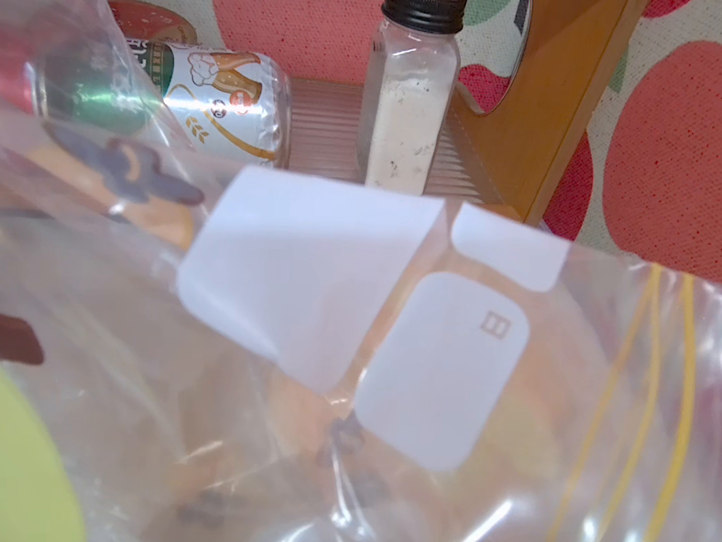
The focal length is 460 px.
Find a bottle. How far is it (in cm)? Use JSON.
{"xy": [412, 89], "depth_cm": 24.8}
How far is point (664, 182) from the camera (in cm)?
32.9
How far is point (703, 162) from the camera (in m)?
0.30
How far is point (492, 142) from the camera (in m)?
0.35
